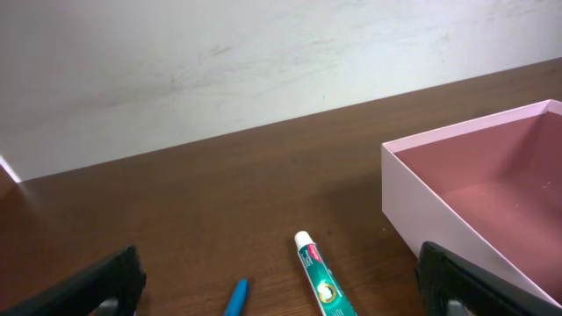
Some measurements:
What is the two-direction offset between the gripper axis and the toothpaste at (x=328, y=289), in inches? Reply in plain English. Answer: To line the gripper up with the toothpaste at (x=328, y=289) in its own frame, it should move 1.6 in to the right and 5.3 in down.
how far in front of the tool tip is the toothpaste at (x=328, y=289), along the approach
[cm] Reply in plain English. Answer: In the pointing direction, the distance still to close between the jaws and the toothpaste at (x=328, y=289) is 9.9 cm.
